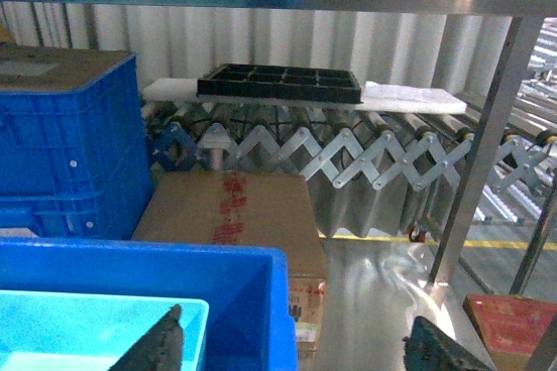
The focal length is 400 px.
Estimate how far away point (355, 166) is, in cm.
109.3
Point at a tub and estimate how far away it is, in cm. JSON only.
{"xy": [18, 358], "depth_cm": 53.2}
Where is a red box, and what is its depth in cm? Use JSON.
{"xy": [507, 322], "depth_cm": 96.8}
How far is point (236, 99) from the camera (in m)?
1.164
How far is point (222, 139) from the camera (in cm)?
105.6
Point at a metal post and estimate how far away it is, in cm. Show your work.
Position in the image: (476, 146)
Endpoints: (472, 144), (496, 152)
Span in the image = √((496 - 472)² + (152 - 144)²) = 25 px
True span ≈ 5.0 cm
Distance from the camera = focal length · true span / span in the image = 400 · 5.0 / 25 = 80.0 cm
